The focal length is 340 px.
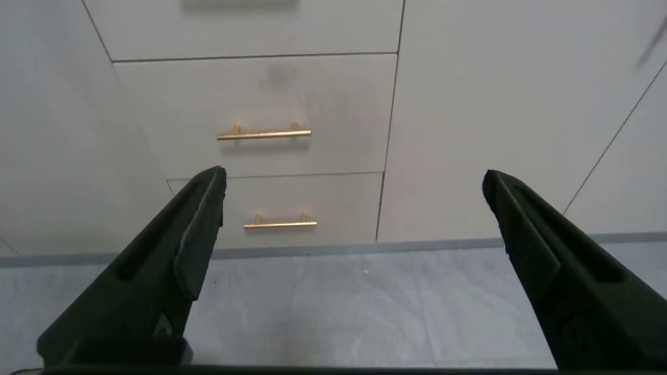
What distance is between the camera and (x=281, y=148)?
0.609 metres

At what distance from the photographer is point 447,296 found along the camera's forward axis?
2.593 ft

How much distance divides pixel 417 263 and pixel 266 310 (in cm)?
37.8

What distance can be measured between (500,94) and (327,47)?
11.46 inches

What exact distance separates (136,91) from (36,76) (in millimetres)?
134

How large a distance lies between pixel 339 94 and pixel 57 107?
44.1 cm

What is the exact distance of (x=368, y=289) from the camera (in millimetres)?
803

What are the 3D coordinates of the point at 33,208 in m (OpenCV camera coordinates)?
(-0.615, 0.043, 0.702)

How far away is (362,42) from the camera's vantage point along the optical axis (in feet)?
1.584

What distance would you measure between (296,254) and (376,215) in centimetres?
24.6

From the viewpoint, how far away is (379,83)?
1.736ft

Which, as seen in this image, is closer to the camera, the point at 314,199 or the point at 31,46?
the point at 31,46

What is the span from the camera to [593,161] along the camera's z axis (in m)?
0.675

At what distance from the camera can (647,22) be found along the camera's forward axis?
0.487m

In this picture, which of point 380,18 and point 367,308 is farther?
point 367,308

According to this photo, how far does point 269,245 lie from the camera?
816 millimetres

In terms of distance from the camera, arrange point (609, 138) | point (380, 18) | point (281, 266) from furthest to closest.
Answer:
point (281, 266)
point (609, 138)
point (380, 18)

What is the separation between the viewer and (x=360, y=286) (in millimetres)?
805

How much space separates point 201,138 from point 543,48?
554 millimetres

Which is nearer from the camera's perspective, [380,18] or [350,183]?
[380,18]

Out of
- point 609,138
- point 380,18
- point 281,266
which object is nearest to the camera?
point 380,18

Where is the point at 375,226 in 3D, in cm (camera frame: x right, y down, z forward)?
(9.9, 8.9, 78.6)

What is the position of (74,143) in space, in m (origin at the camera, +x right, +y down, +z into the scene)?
(-0.441, -0.076, 0.582)
